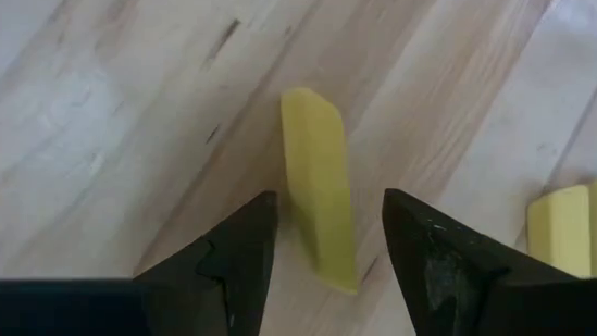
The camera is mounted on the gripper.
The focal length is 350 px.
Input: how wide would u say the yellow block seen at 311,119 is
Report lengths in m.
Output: about 0.017 meters
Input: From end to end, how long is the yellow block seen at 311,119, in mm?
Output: about 56 millimeters
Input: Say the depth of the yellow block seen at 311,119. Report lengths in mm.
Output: about 97 millimeters
